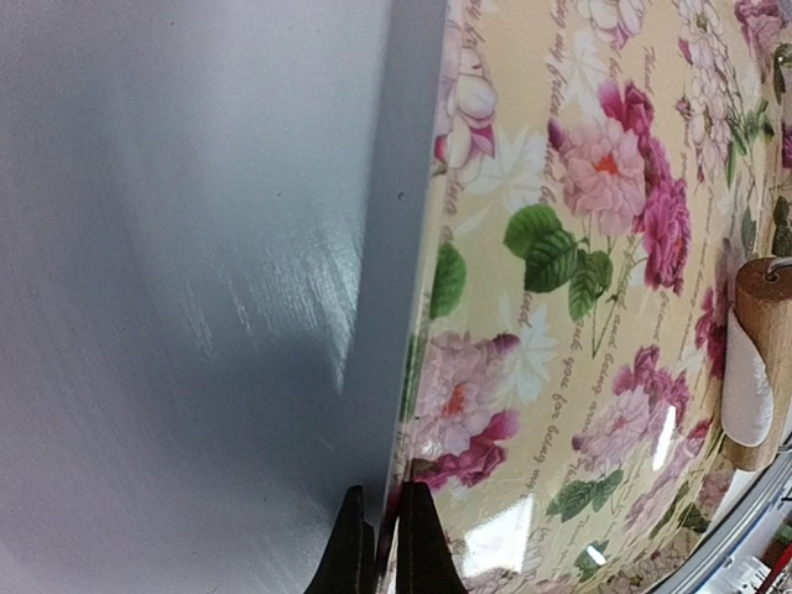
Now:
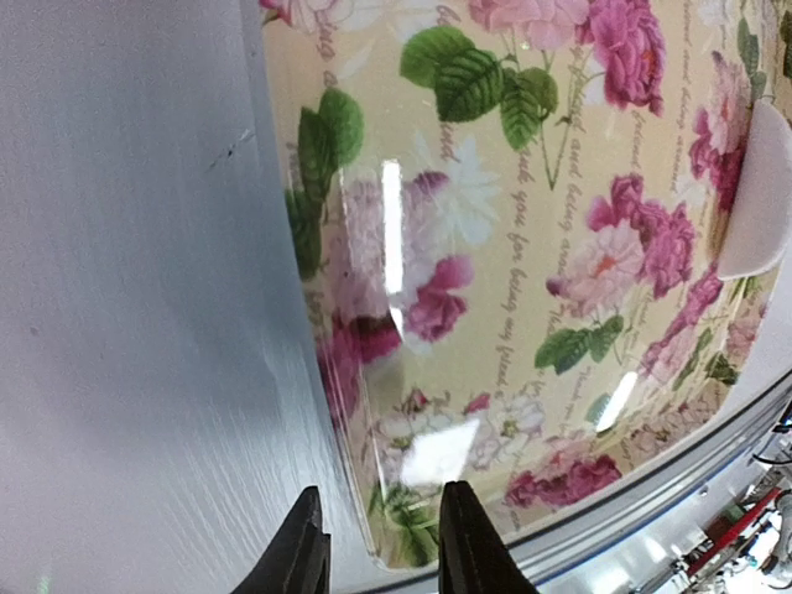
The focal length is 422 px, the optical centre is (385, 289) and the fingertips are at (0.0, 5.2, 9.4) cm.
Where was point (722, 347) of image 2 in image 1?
[695, 498]
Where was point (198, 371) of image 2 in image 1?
out of view
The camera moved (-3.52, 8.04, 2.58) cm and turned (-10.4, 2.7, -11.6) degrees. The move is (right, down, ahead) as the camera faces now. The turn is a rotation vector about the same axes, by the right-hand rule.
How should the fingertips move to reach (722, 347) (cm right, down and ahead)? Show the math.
Match in image 1: (695, 498)
Lens distortion: too large to triangulate
Estimated depth ≈ 17.5 cm
Right of the camera ≈ 18.1 cm
Down from the camera ≈ 3.1 cm
From the fingertips = (right, down, depth) − fingertips = (18.1, 3.1, 17.5) − (0.0, 5.2, 9.4) = (18.1, -2.1, 8.1) cm
Between the fingers? no
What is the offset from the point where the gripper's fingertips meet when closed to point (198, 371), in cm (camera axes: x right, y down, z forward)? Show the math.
Match in image 1: out of view, so can't triangulate
Estimated depth ≈ 9.4 cm
Right of the camera ≈ -4.5 cm
Down from the camera ≈ 2.0 cm
From the fingertips = (right, down, depth) − fingertips = (-4.5, 2.0, 9.4) − (0.0, 5.2, 9.4) = (-4.5, -3.2, 0.0) cm
Between the fingers? no
